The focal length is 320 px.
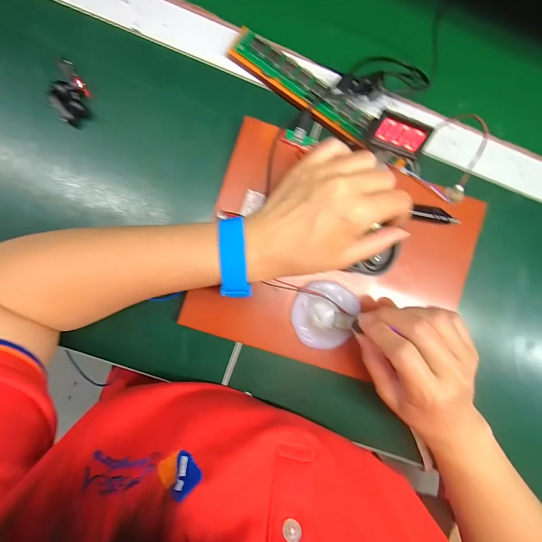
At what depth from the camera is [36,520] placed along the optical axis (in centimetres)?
14.6

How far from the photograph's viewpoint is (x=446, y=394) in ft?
0.801

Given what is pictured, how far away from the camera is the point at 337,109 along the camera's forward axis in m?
0.302

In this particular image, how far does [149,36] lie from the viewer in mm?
289

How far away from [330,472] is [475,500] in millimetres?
149

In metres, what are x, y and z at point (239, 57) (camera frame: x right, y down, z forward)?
(-0.031, -0.202, 0.294)

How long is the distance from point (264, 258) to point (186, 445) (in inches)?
5.43

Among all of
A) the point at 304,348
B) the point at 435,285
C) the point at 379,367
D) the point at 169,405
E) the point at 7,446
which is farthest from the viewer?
the point at 435,285

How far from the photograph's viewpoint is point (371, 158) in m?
0.251

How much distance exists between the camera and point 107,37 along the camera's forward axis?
28.3 centimetres

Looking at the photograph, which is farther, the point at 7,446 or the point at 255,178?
the point at 255,178

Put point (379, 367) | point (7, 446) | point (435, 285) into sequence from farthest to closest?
point (435, 285) > point (379, 367) > point (7, 446)

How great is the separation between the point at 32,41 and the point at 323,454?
429 millimetres

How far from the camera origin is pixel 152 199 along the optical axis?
296 mm

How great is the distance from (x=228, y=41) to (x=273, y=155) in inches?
4.68

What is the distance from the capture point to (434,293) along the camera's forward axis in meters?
0.358

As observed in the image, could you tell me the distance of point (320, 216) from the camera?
0.748 feet

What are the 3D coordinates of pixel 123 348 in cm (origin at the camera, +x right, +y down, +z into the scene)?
(-13.5, 7.0, 28.9)

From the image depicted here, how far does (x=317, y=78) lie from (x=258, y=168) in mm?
103

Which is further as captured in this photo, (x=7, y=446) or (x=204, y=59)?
(x=204, y=59)

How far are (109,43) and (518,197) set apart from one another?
436mm

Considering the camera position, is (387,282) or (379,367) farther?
(387,282)

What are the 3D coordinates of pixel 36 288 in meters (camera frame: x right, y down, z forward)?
(-0.160, 0.011, 0.210)
